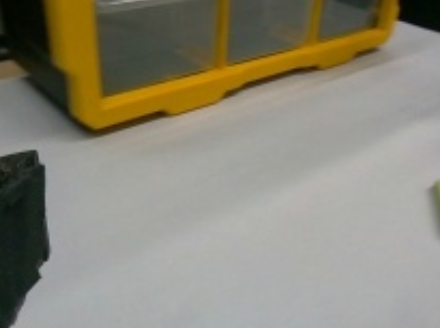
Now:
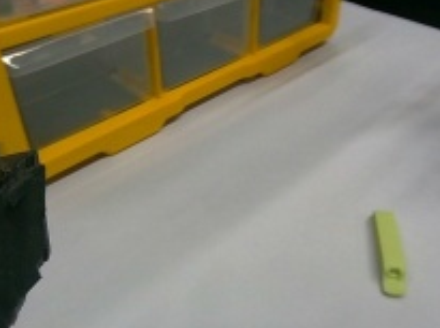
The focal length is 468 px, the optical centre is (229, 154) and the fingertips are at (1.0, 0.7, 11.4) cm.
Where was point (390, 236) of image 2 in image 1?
out of view
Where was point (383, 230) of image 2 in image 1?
out of view
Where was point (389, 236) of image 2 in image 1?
out of view
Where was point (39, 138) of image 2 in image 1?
[108, 85]
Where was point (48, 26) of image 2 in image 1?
out of view
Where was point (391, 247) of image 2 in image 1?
out of view
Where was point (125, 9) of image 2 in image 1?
out of view
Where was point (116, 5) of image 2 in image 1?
out of view
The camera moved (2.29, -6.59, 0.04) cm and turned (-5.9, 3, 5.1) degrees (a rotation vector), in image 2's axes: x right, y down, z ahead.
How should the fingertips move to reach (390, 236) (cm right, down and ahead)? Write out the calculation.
Match in image 1: out of view, so can't triangulate
Estimated depth ≈ 29.7 cm
Right of the camera = (x - centre x) × depth / focal length = (390 - 229) × 29.7 / 468 = 10.2 cm
Down from the camera = (y - centre y) × depth / focal length = (236 - 154) × 29.7 / 468 = 5.2 cm
From the fingertips = (right, down, depth) - fingertips = (10.2, 5.2, 29.7) - (1.0, 0.7, 11.4) = (9.2, 4.5, 18.3) cm
Between the fingers? no
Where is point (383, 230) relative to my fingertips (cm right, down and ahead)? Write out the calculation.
Match in image 1: out of view, so can't triangulate
Estimated depth ≈ 30.0 cm
Right of the camera = (x - centre x) × depth / focal length = (383 - 229) × 30.0 / 468 = 9.9 cm
Down from the camera = (y - centre y) × depth / focal length = (230 - 154) × 30.0 / 468 = 4.9 cm
From the fingertips = (right, down, depth) - fingertips = (9.9, 4.9, 30.0) - (1.0, 0.7, 11.4) = (8.9, 4.2, 18.6) cm
Between the fingers? no
